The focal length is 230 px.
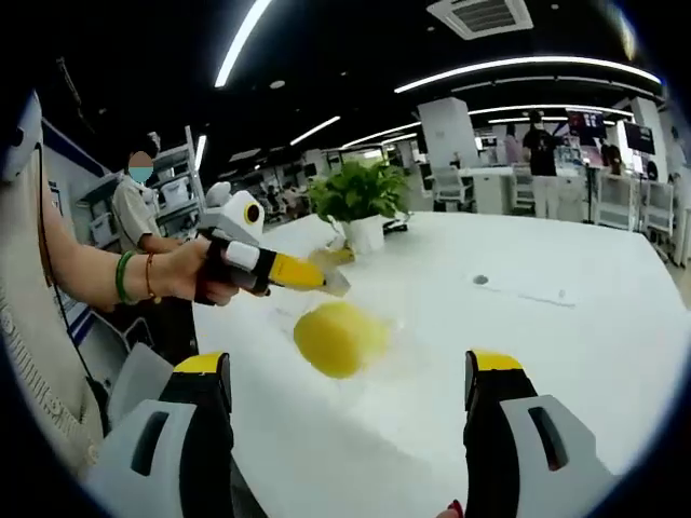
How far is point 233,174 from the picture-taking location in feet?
16.892

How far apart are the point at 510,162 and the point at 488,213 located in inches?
85.79

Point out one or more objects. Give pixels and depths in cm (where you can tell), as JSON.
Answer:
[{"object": "white counter", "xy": [561, 355]}, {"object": "potted green plant", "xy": [362, 200], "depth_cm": 73.5}]

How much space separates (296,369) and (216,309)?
18.16 inches

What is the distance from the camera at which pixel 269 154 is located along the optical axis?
511.6cm

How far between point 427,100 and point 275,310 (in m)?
5.912

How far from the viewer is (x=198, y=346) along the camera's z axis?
47.6 cm

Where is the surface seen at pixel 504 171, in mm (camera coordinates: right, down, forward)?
(2202, -1181, 2473)

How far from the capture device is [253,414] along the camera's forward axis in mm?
277

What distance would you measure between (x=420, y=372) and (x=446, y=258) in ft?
1.356

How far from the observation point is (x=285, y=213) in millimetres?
5505

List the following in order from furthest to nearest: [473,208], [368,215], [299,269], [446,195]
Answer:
[446,195], [473,208], [368,215], [299,269]

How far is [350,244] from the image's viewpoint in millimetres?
813

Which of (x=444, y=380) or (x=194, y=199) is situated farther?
(x=194, y=199)

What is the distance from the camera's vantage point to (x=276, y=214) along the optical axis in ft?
18.128

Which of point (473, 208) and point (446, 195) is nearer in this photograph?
point (473, 208)

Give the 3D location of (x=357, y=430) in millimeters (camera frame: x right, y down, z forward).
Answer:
(14, 231, 236)

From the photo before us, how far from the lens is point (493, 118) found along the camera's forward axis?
13.646ft
